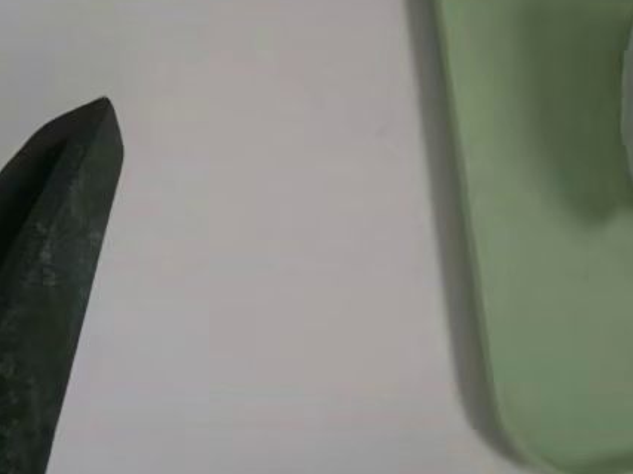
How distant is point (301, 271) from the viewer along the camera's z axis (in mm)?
313

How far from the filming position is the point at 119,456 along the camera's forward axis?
0.974ft

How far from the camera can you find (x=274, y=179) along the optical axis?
0.316 metres

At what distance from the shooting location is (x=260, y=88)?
319mm

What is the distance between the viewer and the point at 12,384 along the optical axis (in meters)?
0.092

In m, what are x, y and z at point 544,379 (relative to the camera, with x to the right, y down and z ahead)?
(0.077, 0.048, 0.321)

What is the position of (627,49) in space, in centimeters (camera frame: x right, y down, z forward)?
(11.2, -6.7, 33.2)

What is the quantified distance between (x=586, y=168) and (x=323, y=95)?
9.7cm

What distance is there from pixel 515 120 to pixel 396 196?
5.2cm

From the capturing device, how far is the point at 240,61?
318 mm

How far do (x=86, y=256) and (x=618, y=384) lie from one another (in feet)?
0.826

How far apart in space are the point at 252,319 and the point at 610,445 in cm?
12.8

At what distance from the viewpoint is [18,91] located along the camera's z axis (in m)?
0.305

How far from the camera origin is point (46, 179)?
0.355 feet

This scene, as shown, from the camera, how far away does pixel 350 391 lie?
311 millimetres

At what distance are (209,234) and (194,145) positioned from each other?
0.029 m

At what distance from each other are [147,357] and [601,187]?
0.165 meters

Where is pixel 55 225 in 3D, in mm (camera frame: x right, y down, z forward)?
(-27, -1, 103)
